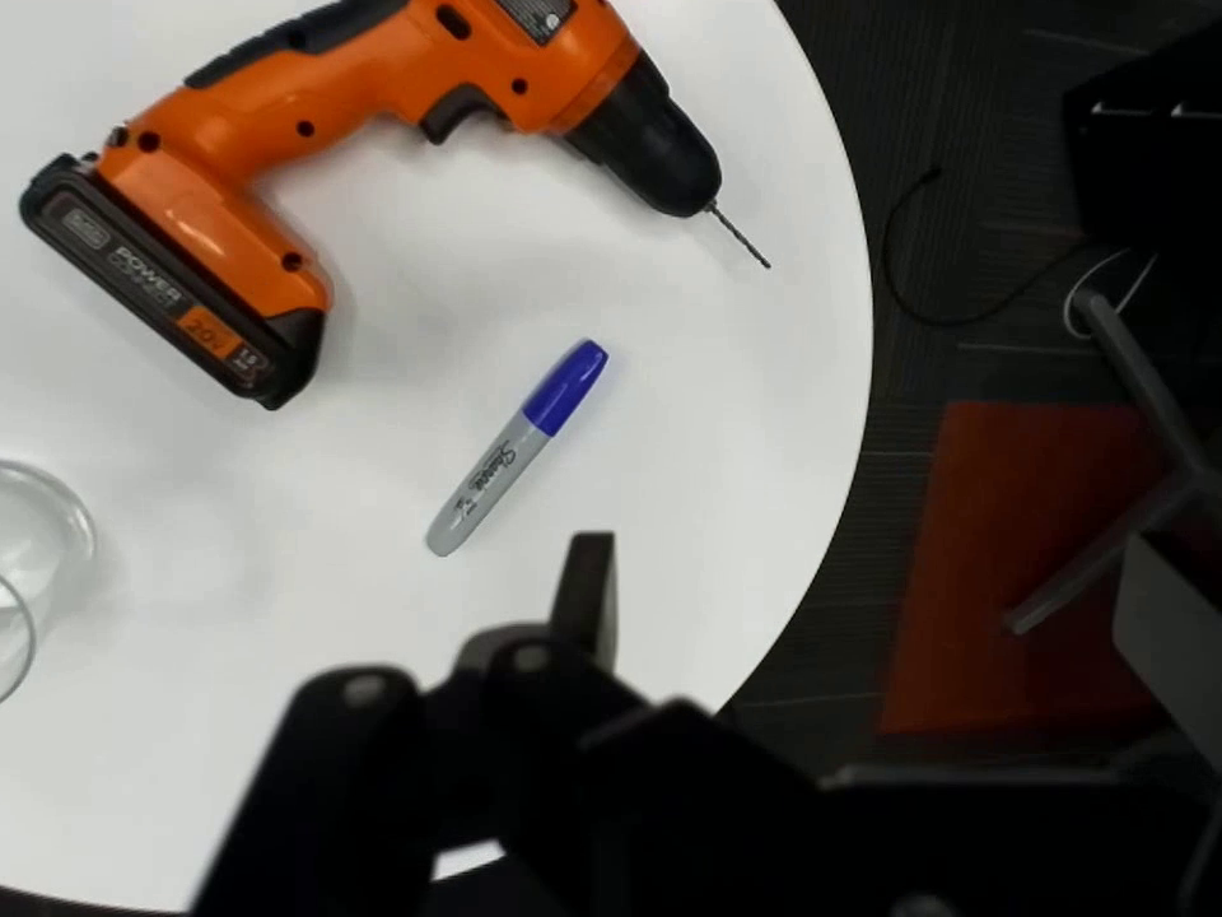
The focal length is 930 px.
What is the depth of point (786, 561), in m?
0.55
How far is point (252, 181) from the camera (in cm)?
37.6
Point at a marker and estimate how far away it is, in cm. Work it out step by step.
Pixel: (516, 445)
Endpoints: (429, 548), (600, 348)
Size in pixels = sqrt((600 - 429)^2 + (548 - 348)^2) = 263 px
Actual size ≈ 13.5 cm
Distance from the camera = focal length * actual size / size in pixels = 930 * 13.5 / 263 = 47.7 cm
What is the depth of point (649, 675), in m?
0.56
